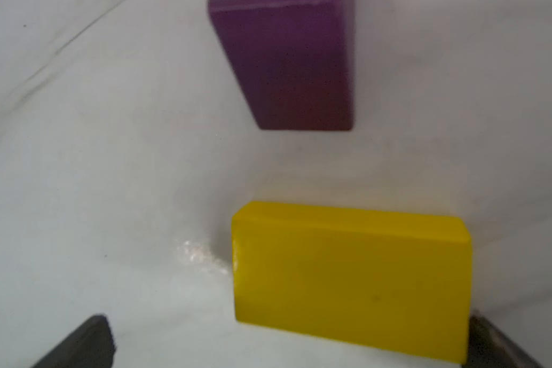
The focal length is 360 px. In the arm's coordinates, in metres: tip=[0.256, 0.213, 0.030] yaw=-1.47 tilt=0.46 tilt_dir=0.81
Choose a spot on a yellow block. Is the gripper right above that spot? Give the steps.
Yellow block: at (353, 282)
Spot straight below the gripper: (284, 325)
Error right in the picture: about 0.019 m
Error up in the picture: about 0.014 m
Picture right, in the arm's axes = (cos(yaw), sin(yaw)) = (cos(-1.47), sin(-1.47)) = (0.101, -0.995)
Picture up, in the arm's axes = (-sin(yaw), cos(yaw)) = (0.995, 0.101)
Move = error right * picture right + error up * picture up = 0.019 * (0.101, -0.995) + 0.014 * (0.995, 0.101) = (0.016, -0.017) m
Target = tip + move = (0.256, 0.213) + (0.016, -0.017) = (0.272, 0.196) m
Length of the move = sqrt(0.016^2 + (-0.017)^2) = 0.023 m
Lined up (within 0.02 m)? 0.023 >= 0.02, so no
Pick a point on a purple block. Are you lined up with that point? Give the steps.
Purple block: at (291, 22)
Spot straight below the gripper: (284, 325)
Error right in the picture: about 0.005 m
Error up in the picture: about 0.074 m
Picture right, in the arm's axes = (cos(yaw), sin(yaw)) = (cos(-1.47), sin(-1.47)) = (0.101, -0.995)
Picture up, in the arm's axes = (-sin(yaw), cos(yaw)) = (0.995, 0.101)
Move = error right * picture right + error up * picture up = 0.005 * (0.101, -0.995) + 0.074 * (0.995, 0.101) = (0.074, 0.002) m
Target = tip + move = (0.256, 0.213) + (0.074, 0.002) = (0.330, 0.215) m
Length of the move = sqrt(0.074^2 + 0.002^2) = 0.074 m
Lined up (within 0.02 m)? 0.074 >= 0.02, so no
